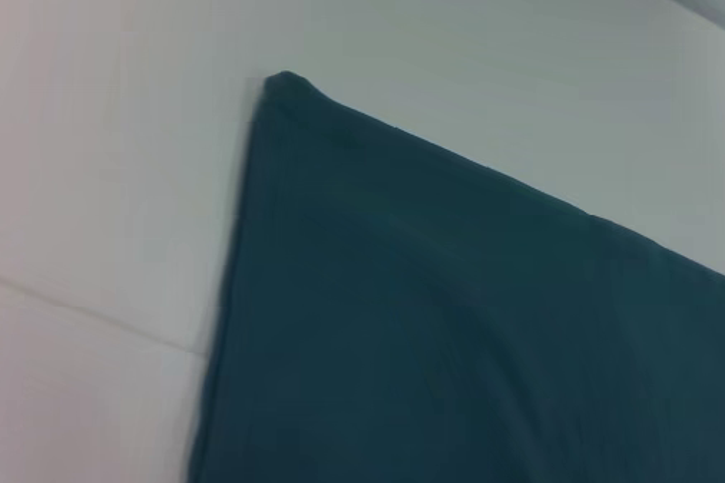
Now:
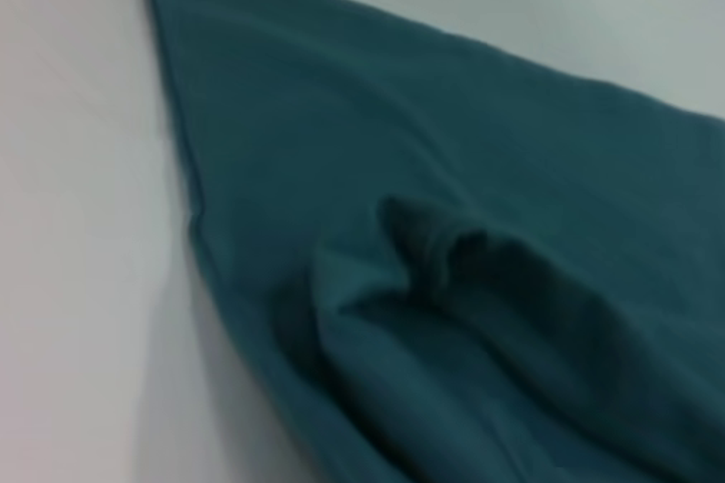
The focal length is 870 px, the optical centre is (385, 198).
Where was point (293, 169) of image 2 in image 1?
[334, 425]
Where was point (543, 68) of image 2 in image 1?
[701, 270]
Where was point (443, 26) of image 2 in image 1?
[589, 203]
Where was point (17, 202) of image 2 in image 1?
out of view
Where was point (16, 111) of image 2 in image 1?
[33, 328]
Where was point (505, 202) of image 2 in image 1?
out of view
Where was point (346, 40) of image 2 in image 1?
[459, 227]
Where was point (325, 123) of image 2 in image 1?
[397, 352]
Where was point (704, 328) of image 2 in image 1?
out of view
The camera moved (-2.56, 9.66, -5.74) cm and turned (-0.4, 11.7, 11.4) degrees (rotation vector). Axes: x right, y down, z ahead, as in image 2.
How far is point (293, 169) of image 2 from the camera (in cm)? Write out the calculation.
Match in image 1: (334, 425)
Lens distortion: small
Without the rotation = (334, 425) rotated by (0.4, -11.7, -11.4) degrees = (200, 449)
Disparity in y = 449 - 169 = 280 px
Pixels from centre = 449 - 198 = 251 px
Depth = (focal length * move down - pixels from centre * move ahead) / disparity = (870 * 9.66 - 251 * (-5.74)) / 280 = (8404.2 - (-1440.74)) / 280 = 9844.94 / 280 = 35.2 cm
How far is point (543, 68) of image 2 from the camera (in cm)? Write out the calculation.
Match in image 1: (701, 270)
Lens distortion: small
Without the rotation = (701, 270) rotated by (0.4, -11.7, -11.4) degrees = (519, 217)
Disparity in y = 217 - 68 = 149 px
Pixels from centre = 217 - 198 = 19 px
Depth = (focal length * move down - pixels from centre * move ahead) / disparity = (870 * 9.66 - 19 * (-5.74)) / 149 = (8404.2 - (-109.06)) / 149 = 8513.26 / 149 = 57.1 cm
